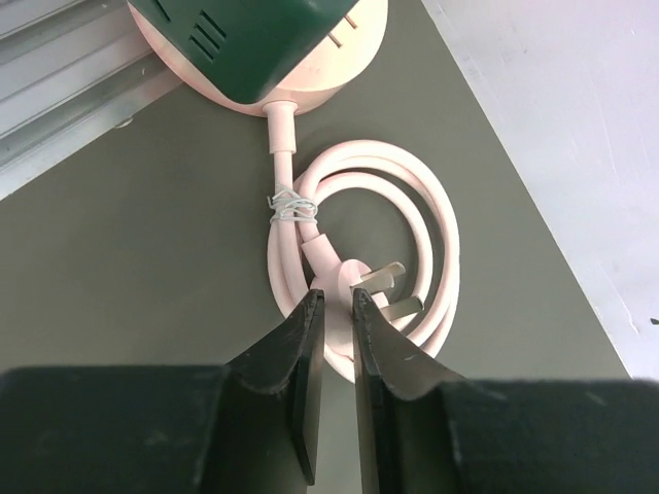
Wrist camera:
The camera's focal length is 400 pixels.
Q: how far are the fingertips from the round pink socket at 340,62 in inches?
3.6 in
